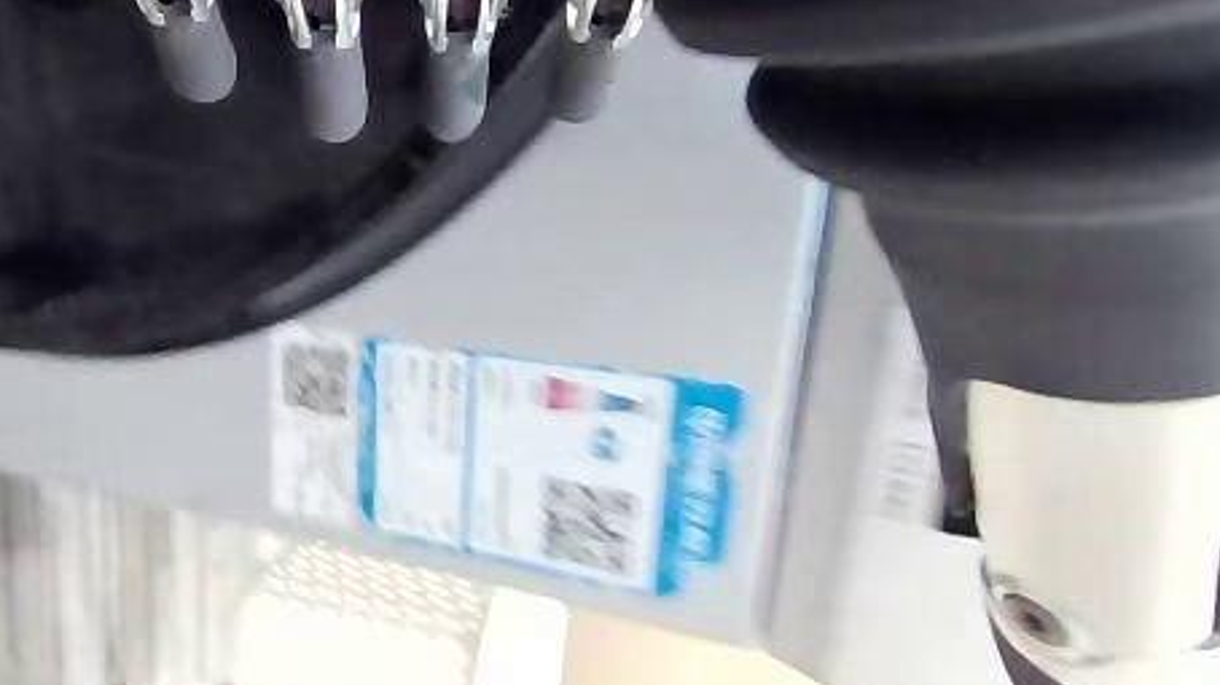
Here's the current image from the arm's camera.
Query: Give me the width of the blue-and-white sticker, please.
Result: 66 millimeters
Query: Whats the length of the blue-and-white sticker
Result: 148 millimeters
